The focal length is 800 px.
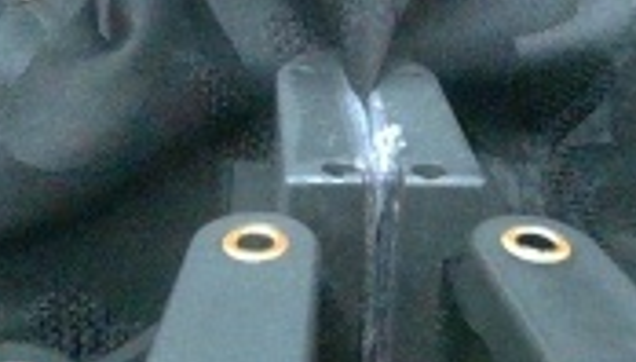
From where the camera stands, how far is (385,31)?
10.8 cm

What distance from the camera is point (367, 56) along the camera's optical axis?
10.7cm

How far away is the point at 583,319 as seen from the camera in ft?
0.215

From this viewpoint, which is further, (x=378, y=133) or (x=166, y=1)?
(x=166, y=1)

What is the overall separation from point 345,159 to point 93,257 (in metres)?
0.056

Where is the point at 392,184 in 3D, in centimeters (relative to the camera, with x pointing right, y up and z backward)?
(0.8, 0.0, -8.3)

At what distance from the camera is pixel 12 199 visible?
112 millimetres

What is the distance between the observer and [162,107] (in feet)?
0.382

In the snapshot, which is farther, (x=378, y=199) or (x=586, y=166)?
(x=586, y=166)

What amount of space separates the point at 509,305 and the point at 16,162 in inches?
2.92

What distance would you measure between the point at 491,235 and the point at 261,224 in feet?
0.071

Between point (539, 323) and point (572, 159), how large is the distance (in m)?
0.081

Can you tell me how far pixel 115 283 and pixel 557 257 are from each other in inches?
2.92

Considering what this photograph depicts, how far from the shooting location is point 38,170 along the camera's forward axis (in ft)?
0.365

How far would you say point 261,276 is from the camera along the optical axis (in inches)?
2.75

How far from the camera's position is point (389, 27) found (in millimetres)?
110

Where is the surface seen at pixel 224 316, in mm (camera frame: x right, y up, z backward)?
(-8, -11, -65)

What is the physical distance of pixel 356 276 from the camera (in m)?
0.084

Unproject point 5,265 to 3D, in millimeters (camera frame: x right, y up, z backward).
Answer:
(-47, -13, -120)

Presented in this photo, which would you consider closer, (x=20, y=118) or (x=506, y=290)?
(x=506, y=290)

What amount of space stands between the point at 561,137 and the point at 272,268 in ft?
0.276

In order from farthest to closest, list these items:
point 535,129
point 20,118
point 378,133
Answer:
point 535,129
point 20,118
point 378,133

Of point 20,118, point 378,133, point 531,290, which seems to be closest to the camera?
point 531,290
